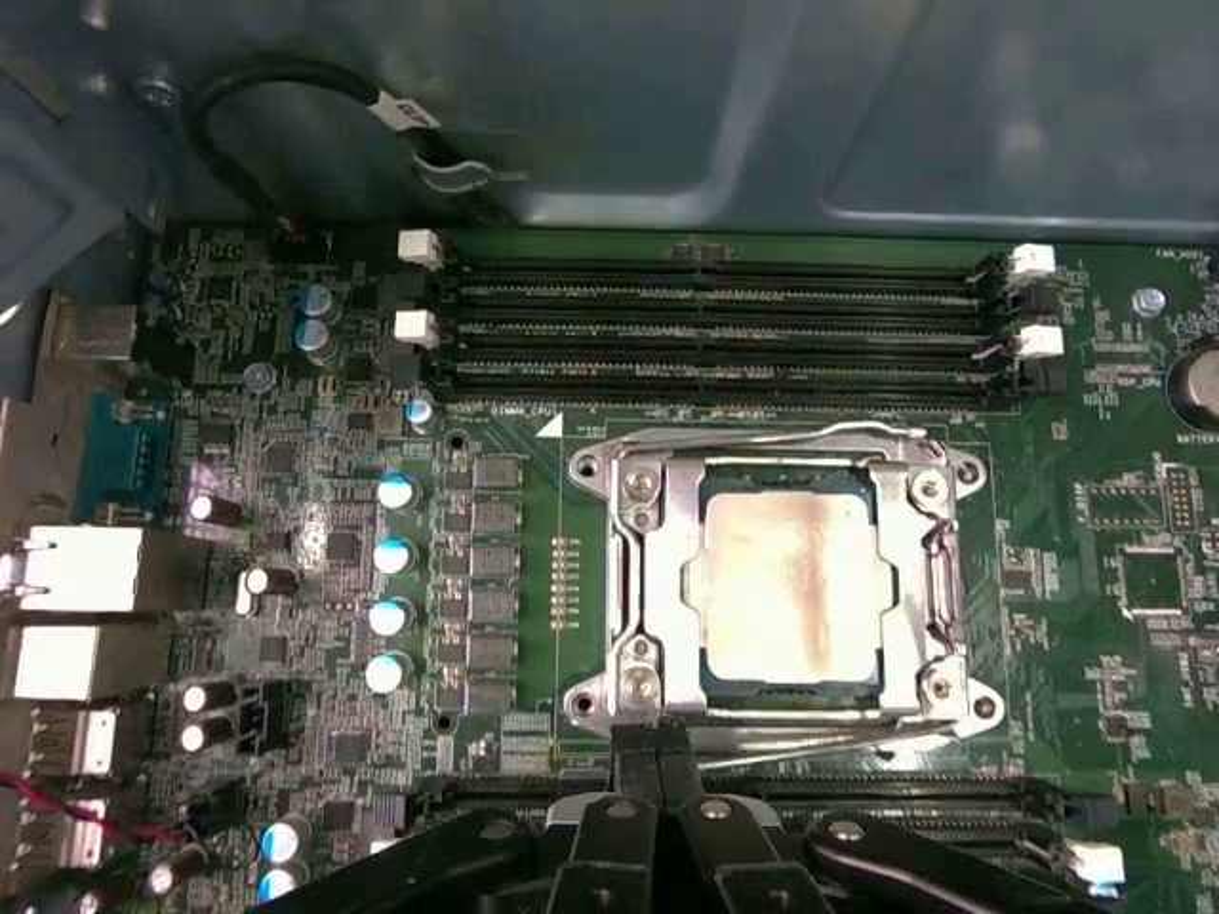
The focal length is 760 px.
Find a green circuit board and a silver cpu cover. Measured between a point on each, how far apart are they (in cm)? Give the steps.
Green circuit board: at (1090, 534), depth ≈ 18.5 cm
Silver cpu cover: at (785, 566), depth ≈ 17.4 cm
Gap in the image plane ≈ 7.9 cm
Depth gap = 18.5 - 17.4 = 1.1 cm
Total distance = √(gap in the image plane² + depth gap²) = √(7.9² + 1.1²) = 8.0 cm
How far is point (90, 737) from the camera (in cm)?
15.6
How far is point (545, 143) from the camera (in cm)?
16.8
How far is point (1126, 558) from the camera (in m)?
0.185
